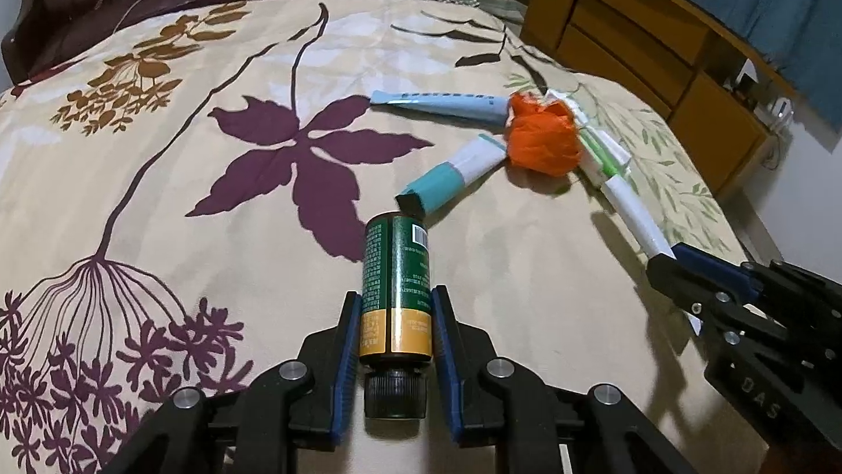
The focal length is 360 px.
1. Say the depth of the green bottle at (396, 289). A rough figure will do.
about 11 centimetres
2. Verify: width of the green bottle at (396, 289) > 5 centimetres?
no
